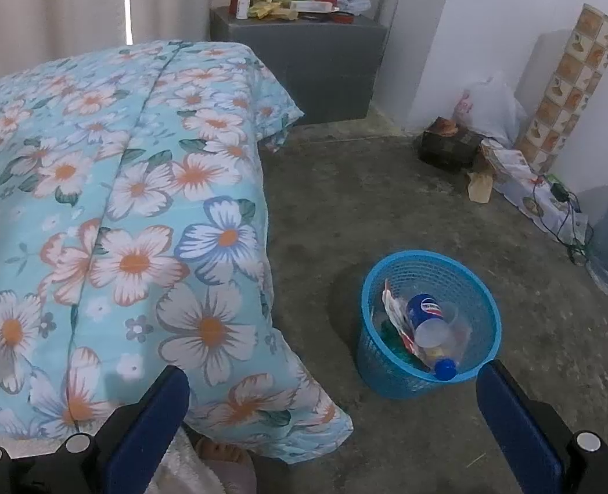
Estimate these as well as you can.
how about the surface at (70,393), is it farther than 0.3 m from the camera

no

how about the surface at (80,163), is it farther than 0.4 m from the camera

no

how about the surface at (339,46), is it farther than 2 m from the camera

no

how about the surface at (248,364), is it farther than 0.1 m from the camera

yes

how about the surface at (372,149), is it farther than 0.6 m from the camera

yes

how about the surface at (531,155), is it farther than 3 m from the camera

no

